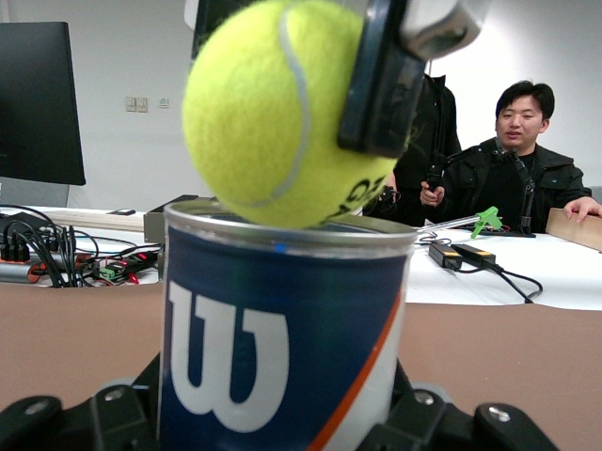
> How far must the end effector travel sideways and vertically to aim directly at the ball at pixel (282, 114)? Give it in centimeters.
I'd say 0.6 centimetres to the right and 9.4 centimetres up.
